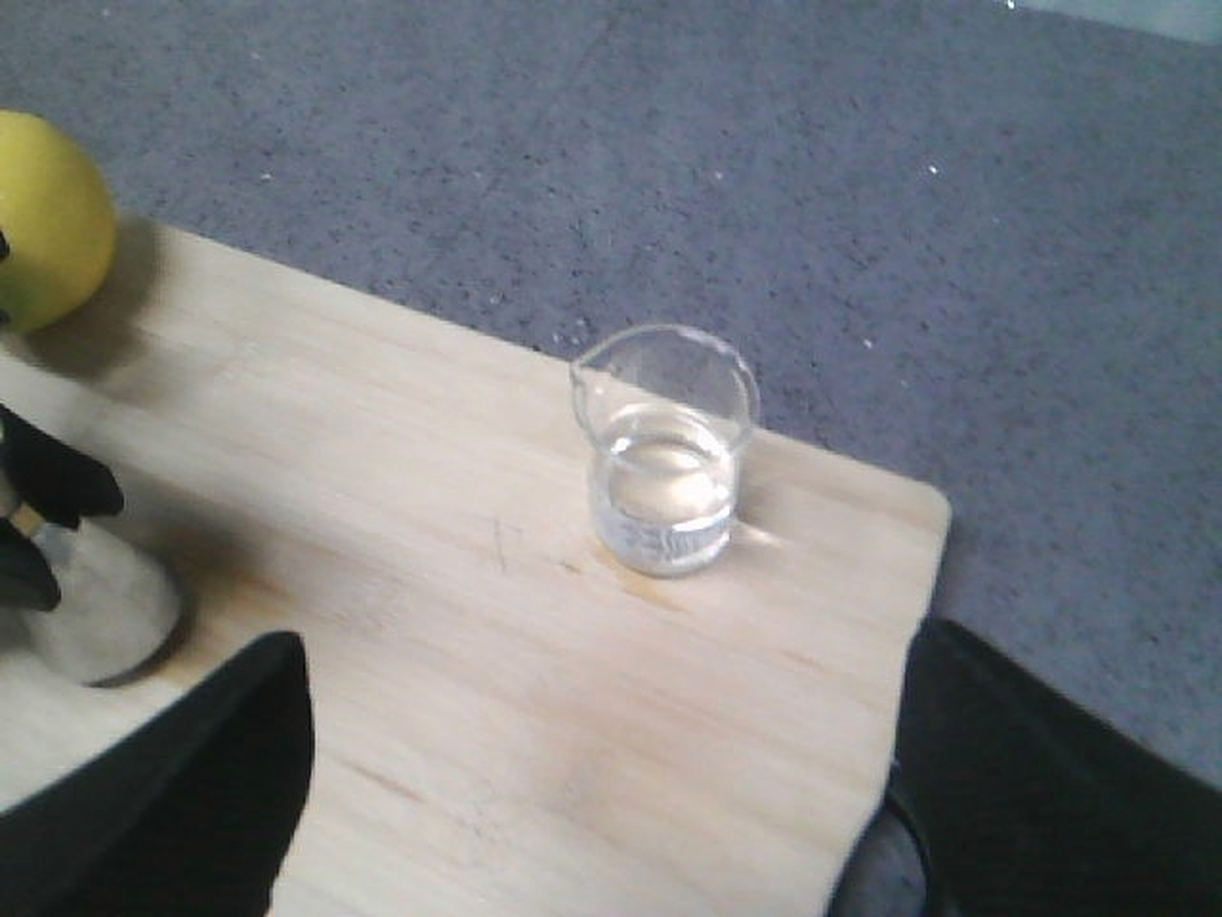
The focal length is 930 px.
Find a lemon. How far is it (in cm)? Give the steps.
Pixel: (58, 211)
Edges: (58, 128), (58, 318)
Size in pixels = 318 - 128 = 190 px
Physical size ≈ 6.3 cm
Depth = focal length * physical size / size in pixels = 930 * 6.3 / 190 = 30.8 cm
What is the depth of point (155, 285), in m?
0.351
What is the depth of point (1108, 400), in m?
0.340
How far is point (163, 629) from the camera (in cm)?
25.9
